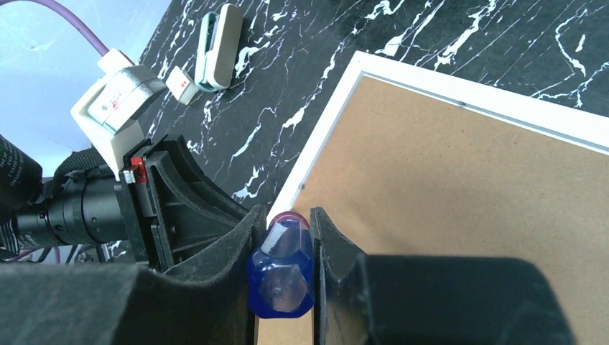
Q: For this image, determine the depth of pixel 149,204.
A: Roughly 8.9 inches from the viewpoint.
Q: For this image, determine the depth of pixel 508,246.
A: Roughly 7.2 inches from the viewpoint.
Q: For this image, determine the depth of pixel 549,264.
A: Roughly 6.7 inches from the viewpoint.
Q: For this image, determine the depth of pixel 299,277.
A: Roughly 4.0 inches from the viewpoint.
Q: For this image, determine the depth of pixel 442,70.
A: Roughly 9.2 inches from the viewpoint.
